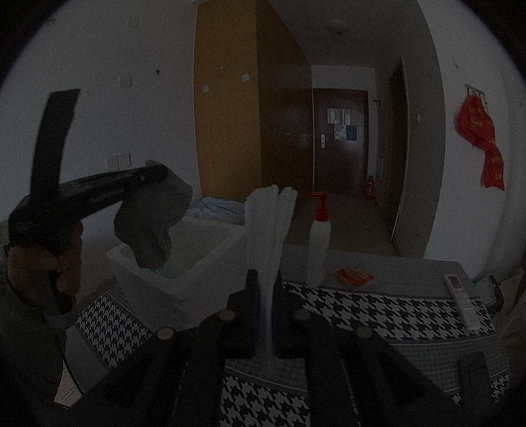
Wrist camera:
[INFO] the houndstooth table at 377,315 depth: 0.31 m
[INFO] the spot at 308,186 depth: 3.40 m
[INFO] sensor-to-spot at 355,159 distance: 3.32 m
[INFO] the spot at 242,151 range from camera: 1.44 m
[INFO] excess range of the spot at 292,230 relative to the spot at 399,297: 2.00 m
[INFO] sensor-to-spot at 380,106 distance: 2.48 m
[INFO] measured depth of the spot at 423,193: 1.18 m
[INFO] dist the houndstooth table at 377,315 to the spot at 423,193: 1.40 m
